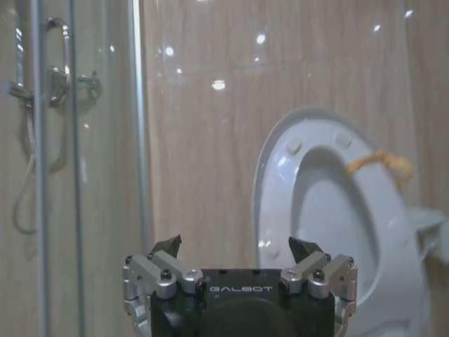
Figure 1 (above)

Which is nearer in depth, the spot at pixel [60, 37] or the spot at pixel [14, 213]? the spot at pixel [60, 37]
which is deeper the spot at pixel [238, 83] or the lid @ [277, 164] the spot at pixel [238, 83]
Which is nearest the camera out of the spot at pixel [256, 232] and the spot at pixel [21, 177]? the spot at pixel [256, 232]
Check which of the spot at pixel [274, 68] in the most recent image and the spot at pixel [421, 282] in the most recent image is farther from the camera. the spot at pixel [274, 68] in the most recent image
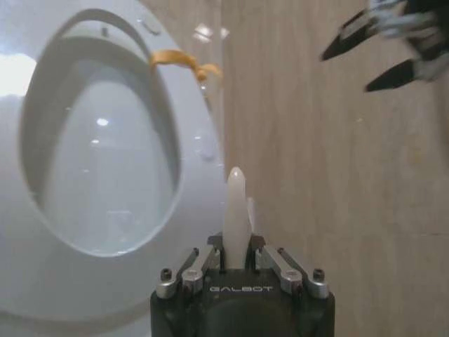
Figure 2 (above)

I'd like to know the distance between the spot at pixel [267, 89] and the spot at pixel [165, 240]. 60.4 centimeters
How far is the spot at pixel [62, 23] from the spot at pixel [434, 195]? 66.2 centimeters
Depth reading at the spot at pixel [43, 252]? 25.9 centimeters
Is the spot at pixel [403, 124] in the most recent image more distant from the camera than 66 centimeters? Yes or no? no
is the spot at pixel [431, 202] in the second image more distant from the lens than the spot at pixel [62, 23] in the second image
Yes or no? yes
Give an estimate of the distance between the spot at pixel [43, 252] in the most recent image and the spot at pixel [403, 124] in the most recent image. 62.4 centimeters
